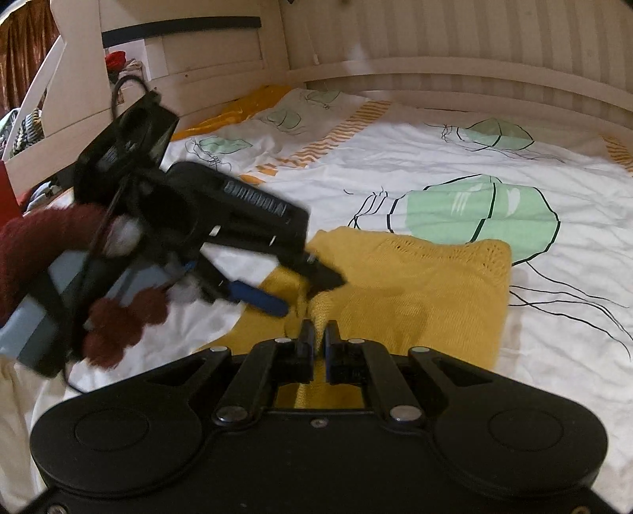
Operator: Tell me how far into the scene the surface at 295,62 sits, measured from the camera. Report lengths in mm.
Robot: 1165 millimeters
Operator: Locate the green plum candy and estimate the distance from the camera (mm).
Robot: no green plum candy in view
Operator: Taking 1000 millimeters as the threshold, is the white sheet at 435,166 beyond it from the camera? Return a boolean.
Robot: false
